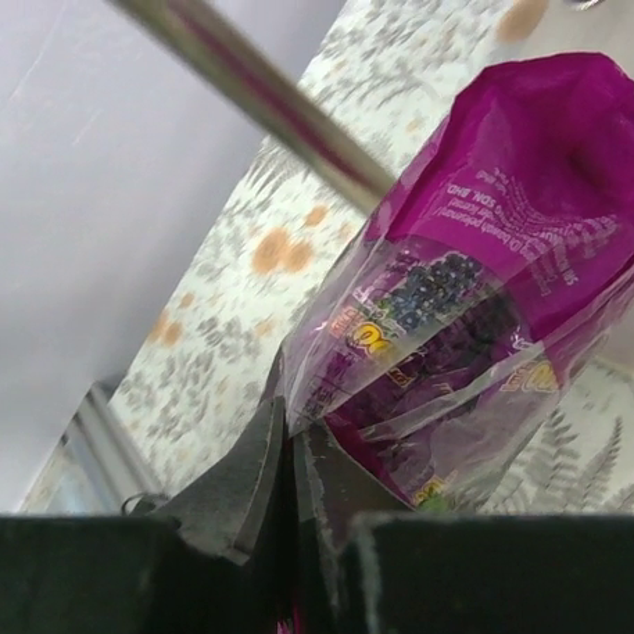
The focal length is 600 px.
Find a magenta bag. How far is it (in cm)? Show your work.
Pixel: (537, 211)
Opposite edges: (400, 181), (604, 336)
Size in pixels = sqrt((604 - 400)^2 + (336 - 181)^2) = 256 px
Actual size ≈ 5.9 cm
Depth = focal length * actual size / size in pixels = 600 * 5.9 / 256 = 13.8 cm
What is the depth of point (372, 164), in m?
0.27
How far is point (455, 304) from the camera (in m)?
0.12
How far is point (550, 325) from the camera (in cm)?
12.9
